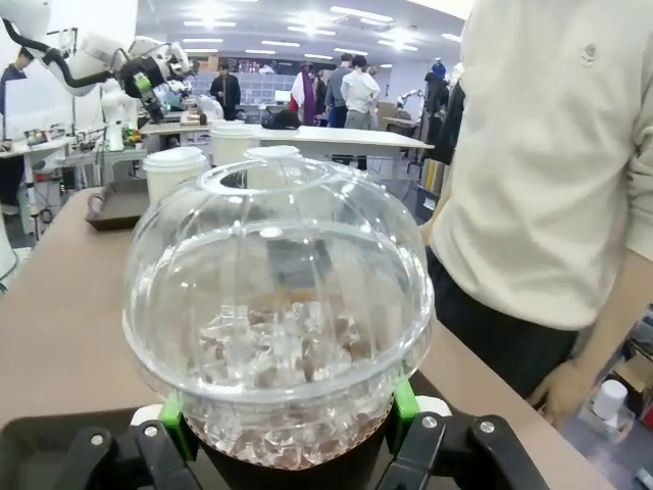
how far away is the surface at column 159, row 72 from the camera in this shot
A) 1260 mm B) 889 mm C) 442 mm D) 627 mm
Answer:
D
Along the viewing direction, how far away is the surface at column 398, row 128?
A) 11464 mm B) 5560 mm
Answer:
B
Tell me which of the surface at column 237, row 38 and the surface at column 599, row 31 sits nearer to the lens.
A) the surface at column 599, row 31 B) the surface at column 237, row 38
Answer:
A
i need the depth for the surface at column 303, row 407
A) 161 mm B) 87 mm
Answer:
B
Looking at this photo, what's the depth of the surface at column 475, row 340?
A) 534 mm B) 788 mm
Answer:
A
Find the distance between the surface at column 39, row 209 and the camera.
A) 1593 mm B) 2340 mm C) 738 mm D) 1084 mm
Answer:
B
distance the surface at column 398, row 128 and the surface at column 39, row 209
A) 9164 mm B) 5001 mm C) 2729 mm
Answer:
B
